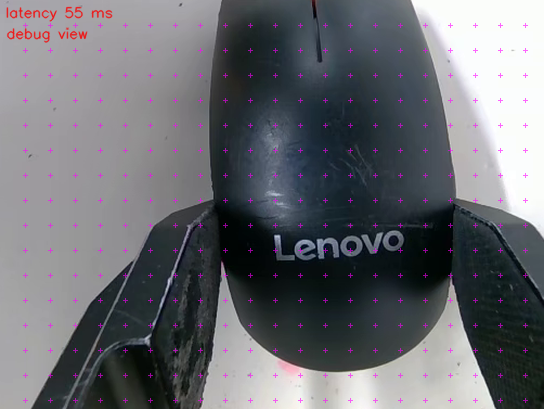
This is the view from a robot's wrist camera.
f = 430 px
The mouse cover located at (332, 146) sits 8.6 cm from the camera.
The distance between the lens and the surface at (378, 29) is 9.7 cm.
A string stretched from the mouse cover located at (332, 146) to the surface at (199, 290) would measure 3.8 cm.
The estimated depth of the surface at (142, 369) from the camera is 5.7 cm.
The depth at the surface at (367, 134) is 8.6 cm.
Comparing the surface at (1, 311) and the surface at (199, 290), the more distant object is the surface at (1, 311).
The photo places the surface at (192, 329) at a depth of 7.0 cm.
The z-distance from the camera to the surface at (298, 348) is 8.9 cm.
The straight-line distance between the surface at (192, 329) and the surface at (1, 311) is 8.6 cm.
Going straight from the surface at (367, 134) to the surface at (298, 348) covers 4.7 cm.
